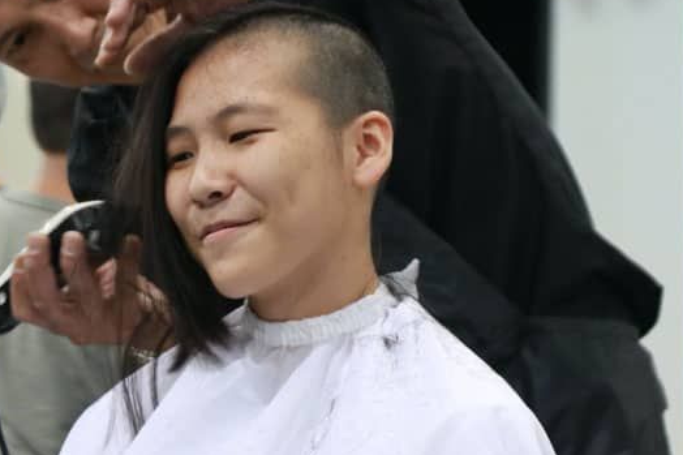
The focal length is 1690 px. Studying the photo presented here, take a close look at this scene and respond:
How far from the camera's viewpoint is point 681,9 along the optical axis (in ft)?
16.4

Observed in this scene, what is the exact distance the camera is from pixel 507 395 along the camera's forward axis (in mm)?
1261

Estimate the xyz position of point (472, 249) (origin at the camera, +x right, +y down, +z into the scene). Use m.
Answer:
(0.13, 0.02, 1.63)

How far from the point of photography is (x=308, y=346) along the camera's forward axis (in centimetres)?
135

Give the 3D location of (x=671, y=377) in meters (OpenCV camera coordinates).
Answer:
(0.95, 0.43, 4.91)

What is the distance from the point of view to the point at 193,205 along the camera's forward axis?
1298mm

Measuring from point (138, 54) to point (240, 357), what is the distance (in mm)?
264

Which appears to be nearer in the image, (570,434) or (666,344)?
(570,434)

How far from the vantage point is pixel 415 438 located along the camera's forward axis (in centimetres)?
123

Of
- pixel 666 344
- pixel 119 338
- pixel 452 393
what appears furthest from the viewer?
pixel 666 344

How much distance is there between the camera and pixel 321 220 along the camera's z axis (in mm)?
1304

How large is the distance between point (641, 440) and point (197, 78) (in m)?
0.56

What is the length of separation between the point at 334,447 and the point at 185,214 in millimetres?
217

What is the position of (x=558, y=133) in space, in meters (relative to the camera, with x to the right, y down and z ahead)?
(0.67, -0.29, 5.24)

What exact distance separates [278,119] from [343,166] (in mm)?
68

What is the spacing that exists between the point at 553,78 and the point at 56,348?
3.55 m

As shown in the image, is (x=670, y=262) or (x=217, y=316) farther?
(x=670, y=262)

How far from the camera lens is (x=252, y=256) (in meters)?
1.28

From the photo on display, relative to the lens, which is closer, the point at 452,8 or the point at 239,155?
the point at 239,155

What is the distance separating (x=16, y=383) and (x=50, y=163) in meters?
0.50

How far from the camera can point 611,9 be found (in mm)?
5191

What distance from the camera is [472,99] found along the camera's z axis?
1.60 m

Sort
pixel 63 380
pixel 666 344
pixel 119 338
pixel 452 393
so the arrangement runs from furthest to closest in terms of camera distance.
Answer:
pixel 666 344 > pixel 63 380 > pixel 119 338 > pixel 452 393
